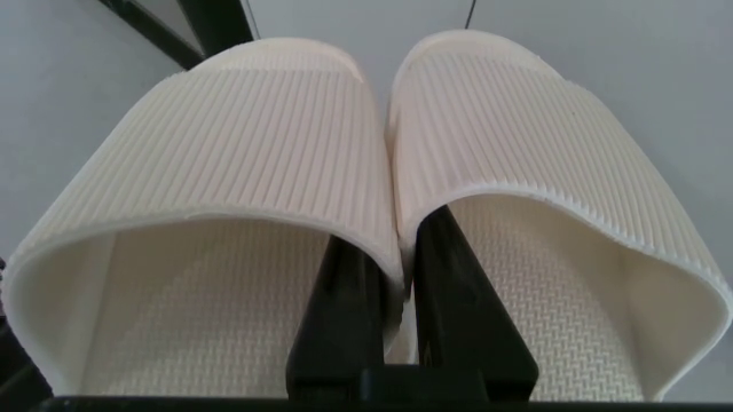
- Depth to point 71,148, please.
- The z-distance from the camera to point 71,148 is 31.7 inches.
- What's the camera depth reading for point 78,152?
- Point 78,152 is at a depth of 31.4 inches.
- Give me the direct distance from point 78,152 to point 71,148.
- Measured point to point, point 78,152 and point 71,148 are 0.9 inches apart.
